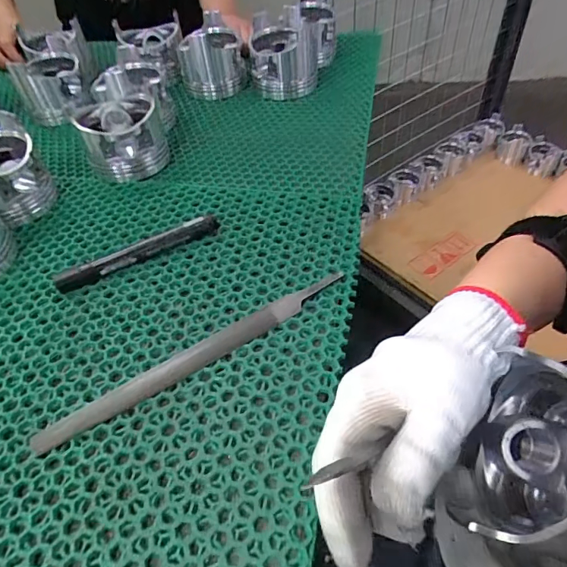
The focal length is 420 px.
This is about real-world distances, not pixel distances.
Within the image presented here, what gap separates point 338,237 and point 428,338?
172 mm

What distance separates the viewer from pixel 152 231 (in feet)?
1.30

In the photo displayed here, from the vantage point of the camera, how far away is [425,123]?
1131 millimetres

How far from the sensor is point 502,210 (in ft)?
3.72

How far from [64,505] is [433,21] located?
3.501 feet

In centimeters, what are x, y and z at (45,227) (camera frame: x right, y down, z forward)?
(-23.1, -5.4, 41.6)

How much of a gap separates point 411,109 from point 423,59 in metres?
0.12

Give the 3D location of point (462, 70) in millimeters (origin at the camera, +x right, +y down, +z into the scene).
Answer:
(451, -533, 1110)

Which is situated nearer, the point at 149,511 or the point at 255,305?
the point at 149,511

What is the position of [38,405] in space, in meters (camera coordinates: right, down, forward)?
(-0.167, 0.084, 0.283)

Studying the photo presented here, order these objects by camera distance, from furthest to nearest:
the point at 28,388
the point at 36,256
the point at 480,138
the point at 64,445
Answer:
the point at 480,138
the point at 36,256
the point at 28,388
the point at 64,445

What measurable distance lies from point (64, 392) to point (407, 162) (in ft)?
3.46

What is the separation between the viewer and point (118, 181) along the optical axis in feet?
1.50

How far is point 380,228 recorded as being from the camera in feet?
3.60

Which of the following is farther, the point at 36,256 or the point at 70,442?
the point at 36,256

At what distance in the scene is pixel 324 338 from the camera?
306 mm

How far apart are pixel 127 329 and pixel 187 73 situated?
1.296 ft

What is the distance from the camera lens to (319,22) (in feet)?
1.90

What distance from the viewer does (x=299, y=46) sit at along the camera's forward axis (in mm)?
522

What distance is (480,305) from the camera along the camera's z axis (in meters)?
0.23

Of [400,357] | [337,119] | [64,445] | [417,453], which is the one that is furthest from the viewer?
[337,119]

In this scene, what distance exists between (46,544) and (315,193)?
34.3 centimetres
